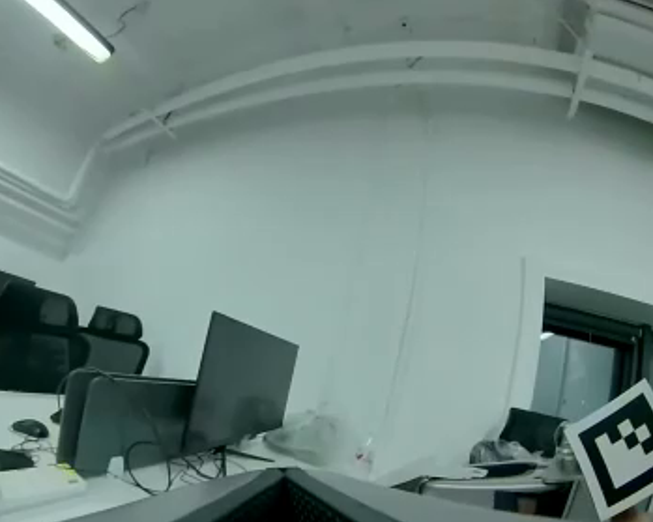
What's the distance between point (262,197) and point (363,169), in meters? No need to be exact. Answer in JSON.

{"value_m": 0.7}

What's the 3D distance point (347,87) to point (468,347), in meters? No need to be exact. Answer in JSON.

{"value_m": 1.6}

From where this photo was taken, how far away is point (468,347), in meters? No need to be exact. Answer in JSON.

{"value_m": 1.2}

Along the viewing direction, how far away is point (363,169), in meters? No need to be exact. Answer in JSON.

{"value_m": 1.8}

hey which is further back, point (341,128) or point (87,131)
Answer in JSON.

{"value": "point (87,131)"}

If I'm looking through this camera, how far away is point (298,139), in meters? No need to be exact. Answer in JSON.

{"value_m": 2.1}

